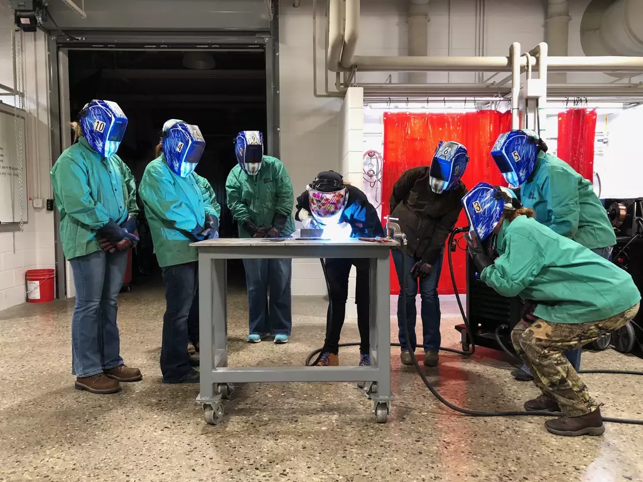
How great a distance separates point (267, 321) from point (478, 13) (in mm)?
3761

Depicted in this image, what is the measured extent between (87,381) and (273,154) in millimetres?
2902

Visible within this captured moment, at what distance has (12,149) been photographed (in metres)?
4.32

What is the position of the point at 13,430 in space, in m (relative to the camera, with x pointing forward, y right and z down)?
(1.91, -1.28, 0.79)

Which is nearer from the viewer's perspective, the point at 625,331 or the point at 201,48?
the point at 625,331

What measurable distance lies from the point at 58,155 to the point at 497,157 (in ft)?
13.9

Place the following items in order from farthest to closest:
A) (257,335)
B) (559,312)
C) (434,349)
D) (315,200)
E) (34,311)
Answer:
(34,311)
(257,335)
(434,349)
(315,200)
(559,312)

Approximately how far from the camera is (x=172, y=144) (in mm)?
2293

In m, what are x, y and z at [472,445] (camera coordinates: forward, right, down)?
(1.78, 0.59, 0.79)

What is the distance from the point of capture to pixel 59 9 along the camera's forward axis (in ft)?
14.7

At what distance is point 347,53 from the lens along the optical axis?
3.48 metres

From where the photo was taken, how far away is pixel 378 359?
2.00m

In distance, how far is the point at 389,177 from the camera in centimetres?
430

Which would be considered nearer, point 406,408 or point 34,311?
point 406,408

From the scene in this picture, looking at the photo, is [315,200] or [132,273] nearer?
[315,200]

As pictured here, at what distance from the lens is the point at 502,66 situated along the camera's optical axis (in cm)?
364

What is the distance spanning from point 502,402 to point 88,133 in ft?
7.83

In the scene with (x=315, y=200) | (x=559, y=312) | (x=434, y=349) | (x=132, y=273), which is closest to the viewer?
(x=559, y=312)

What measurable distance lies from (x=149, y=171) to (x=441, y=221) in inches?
63.8

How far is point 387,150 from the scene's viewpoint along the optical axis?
428 cm

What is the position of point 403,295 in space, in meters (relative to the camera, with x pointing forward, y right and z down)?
(2.19, 0.39, 0.26)

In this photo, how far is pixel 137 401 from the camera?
7.19ft

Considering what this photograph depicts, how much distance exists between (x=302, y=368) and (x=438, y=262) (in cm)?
112
